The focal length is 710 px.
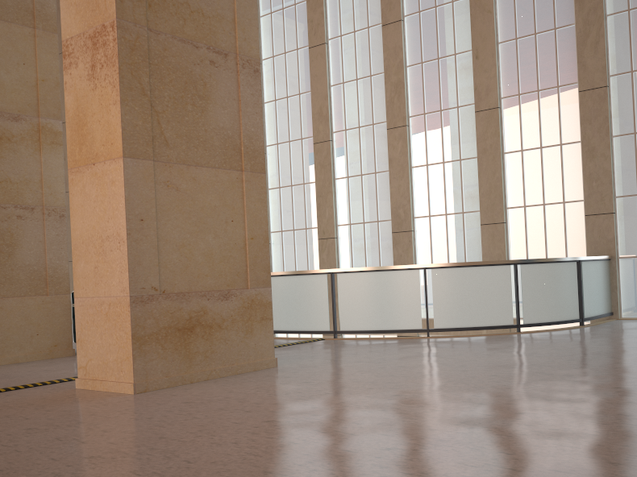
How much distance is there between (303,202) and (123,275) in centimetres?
1629

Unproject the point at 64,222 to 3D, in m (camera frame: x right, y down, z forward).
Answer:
(-6.02, -0.36, 17.27)

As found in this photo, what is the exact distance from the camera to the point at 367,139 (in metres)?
24.9

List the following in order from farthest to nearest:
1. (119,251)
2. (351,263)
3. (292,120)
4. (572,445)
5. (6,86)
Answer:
(292,120), (351,263), (6,86), (119,251), (572,445)

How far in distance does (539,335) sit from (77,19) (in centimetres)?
1139

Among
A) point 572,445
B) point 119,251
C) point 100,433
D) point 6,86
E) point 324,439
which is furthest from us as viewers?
point 6,86

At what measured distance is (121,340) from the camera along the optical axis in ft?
35.5

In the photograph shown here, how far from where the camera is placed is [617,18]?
19.5 meters

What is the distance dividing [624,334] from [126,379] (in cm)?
1055

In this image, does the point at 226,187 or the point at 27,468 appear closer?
the point at 27,468

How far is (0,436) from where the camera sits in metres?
8.07

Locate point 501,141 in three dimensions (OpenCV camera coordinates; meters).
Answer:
(5.58, -2.95, 21.61)

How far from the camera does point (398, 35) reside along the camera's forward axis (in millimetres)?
23959

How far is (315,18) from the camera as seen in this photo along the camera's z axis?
2629cm

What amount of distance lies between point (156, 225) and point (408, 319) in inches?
309

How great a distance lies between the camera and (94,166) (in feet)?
36.9

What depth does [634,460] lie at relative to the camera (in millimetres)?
5592

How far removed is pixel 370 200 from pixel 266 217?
12.1 m

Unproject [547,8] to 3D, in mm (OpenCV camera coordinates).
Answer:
(6676, -6689, 20780)

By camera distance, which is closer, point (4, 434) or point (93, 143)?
point (4, 434)

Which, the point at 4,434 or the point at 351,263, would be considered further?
the point at 351,263

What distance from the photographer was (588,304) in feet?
58.8

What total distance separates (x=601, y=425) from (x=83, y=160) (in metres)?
8.51
